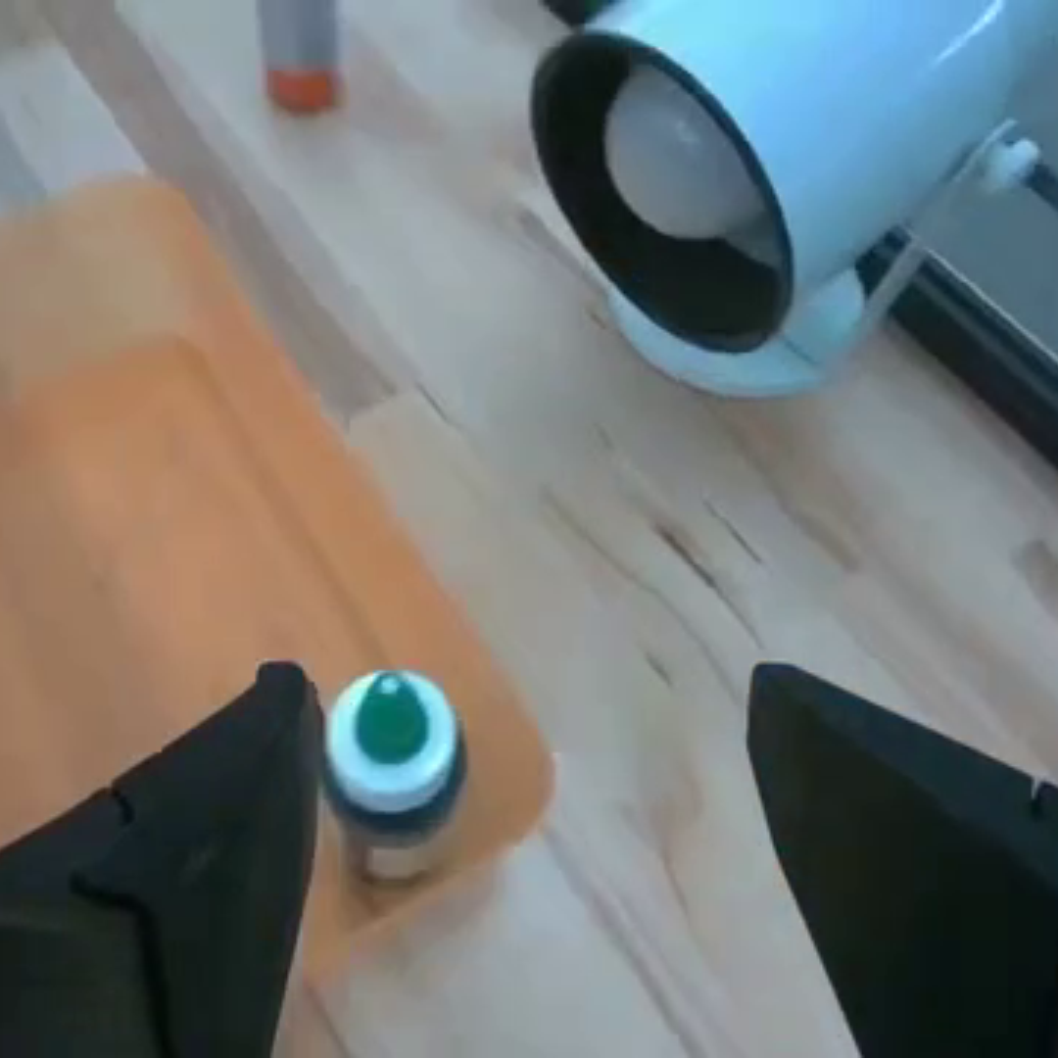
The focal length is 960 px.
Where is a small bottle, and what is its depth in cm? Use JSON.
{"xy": [298, 60], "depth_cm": 41.0}
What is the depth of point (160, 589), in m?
0.311
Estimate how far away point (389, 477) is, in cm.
33.7
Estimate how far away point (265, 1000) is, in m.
0.084
